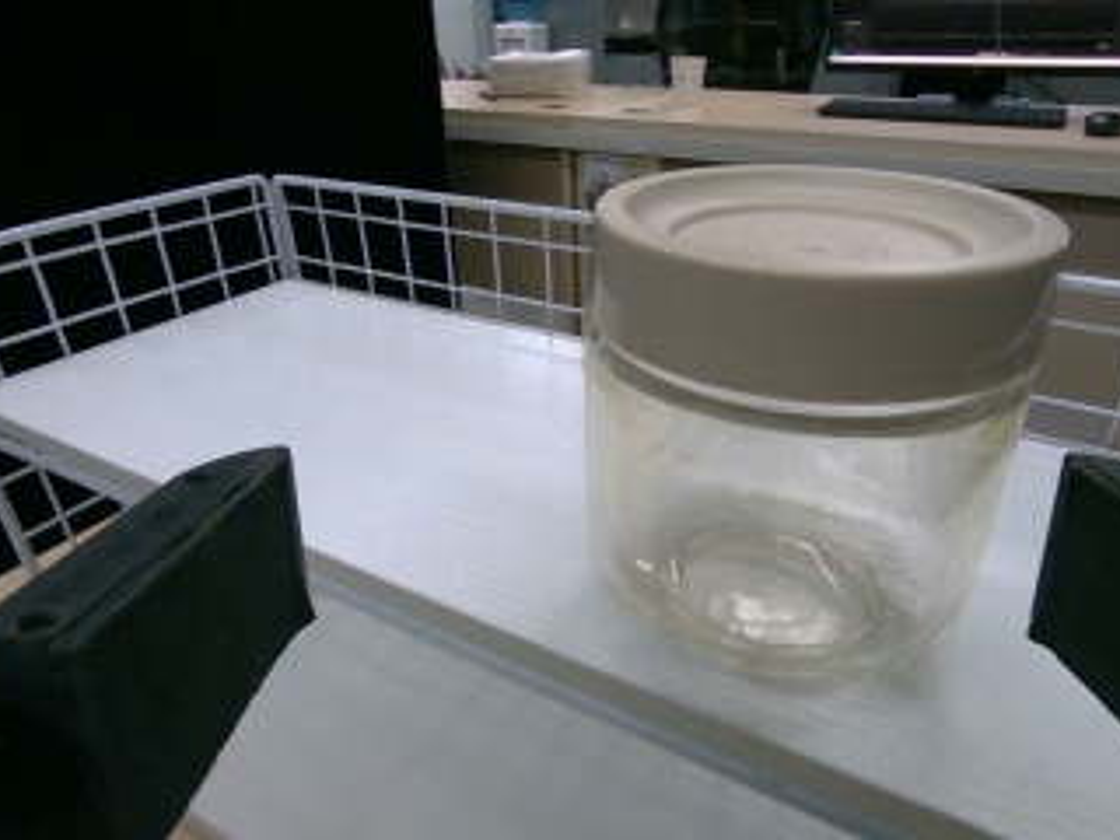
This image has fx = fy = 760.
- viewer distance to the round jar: 0.10 metres
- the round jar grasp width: 0.08 metres
